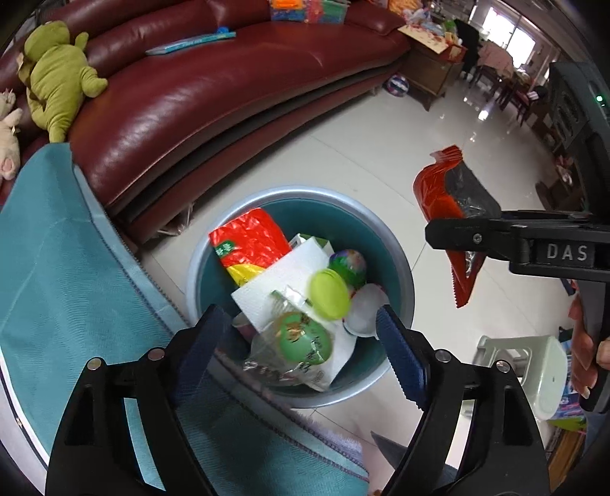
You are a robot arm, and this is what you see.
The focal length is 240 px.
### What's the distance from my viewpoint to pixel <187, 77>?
Pixel <187, 77> sits about 15.3 in away.

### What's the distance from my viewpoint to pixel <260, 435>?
Pixel <260, 435> sits about 4.5 in away.

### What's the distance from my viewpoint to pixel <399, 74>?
Pixel <399, 74> sits about 45.2 in away.

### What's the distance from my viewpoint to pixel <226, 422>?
Pixel <226, 422> sits about 4.4 in away.

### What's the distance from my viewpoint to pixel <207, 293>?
Pixel <207, 293> sits about 8.9 in away.

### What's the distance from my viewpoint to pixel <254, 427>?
Pixel <254, 427> sits about 4.6 in away.

